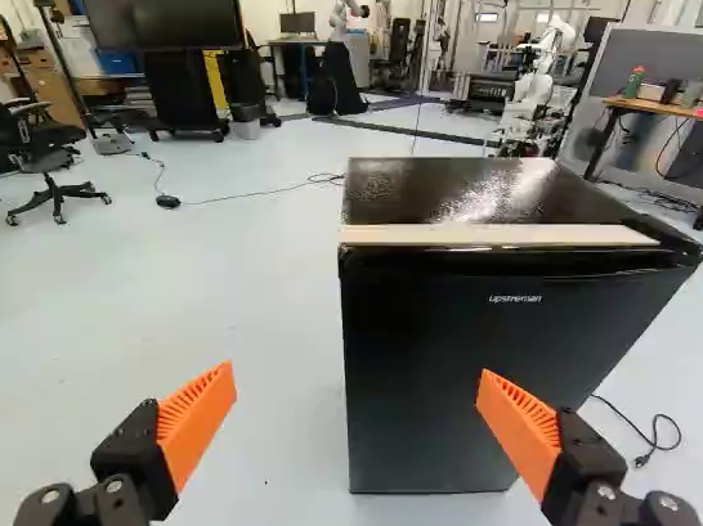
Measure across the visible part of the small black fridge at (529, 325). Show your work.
Real size: about 45.3 cm
Edges: (341, 325), (650, 325)
Apparent size = 650 - 341 = 309 px
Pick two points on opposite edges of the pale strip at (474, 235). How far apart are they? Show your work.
Real size: about 41.4 cm
Edges: (339, 235), (643, 235)
Apparent size = 643 - 339 = 304 px
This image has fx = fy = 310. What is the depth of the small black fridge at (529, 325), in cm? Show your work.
Depth = focal length * real size / apparent size = 310 * 45.3 / 309 = 45.4 cm
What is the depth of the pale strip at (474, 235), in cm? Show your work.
Depth = focal length * real size / apparent size = 310 * 41.4 / 304 = 42.2 cm
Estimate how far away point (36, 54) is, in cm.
362.9
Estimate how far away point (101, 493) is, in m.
0.098
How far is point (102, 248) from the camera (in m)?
1.861
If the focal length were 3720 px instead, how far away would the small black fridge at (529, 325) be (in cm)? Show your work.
Depth = focal length * real size / apparent size = 3720 * 45.3 / 309 = 545.4 cm
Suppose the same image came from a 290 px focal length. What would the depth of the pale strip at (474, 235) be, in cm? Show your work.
Depth = focal length * real size / apparent size = 290 * 41.4 / 304 = 39.5 cm
